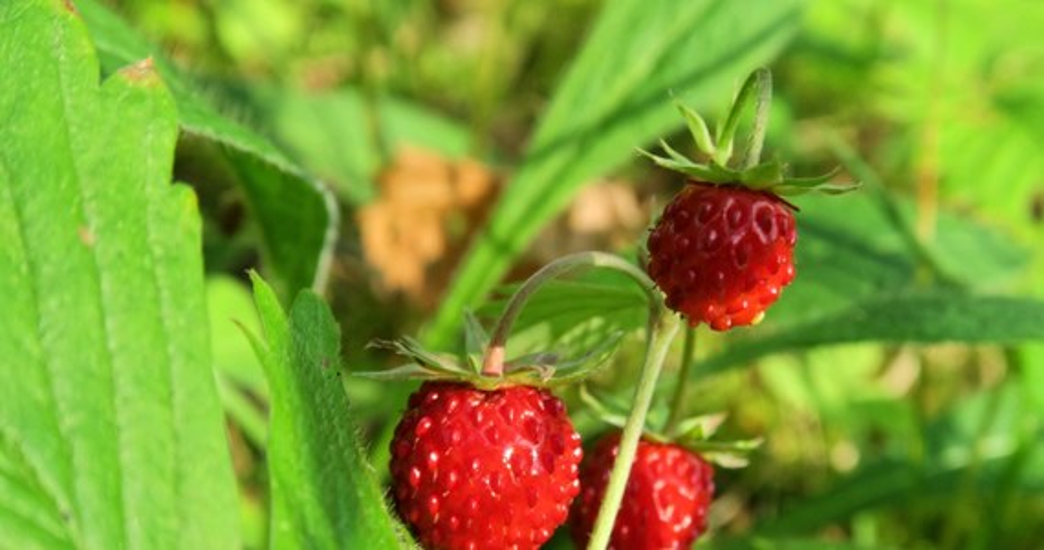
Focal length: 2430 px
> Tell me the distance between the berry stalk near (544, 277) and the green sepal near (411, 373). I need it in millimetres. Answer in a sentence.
I'd say 12 mm.
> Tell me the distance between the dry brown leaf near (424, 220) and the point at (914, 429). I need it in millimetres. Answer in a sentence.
I'd say 81 mm.
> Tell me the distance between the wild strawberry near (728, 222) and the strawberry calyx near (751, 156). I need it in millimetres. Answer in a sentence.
I'd say 5 mm.
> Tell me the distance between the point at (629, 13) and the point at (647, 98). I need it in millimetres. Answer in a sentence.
I'd say 12 mm.
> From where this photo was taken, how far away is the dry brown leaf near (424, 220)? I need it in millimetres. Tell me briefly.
Roughly 334 mm.
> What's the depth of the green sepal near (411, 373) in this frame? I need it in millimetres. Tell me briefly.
177 mm, roughly.
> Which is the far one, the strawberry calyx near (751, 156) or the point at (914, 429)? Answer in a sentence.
I'd go with the point at (914, 429).
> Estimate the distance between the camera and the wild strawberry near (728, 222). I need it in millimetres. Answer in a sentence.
Its depth is about 179 mm.
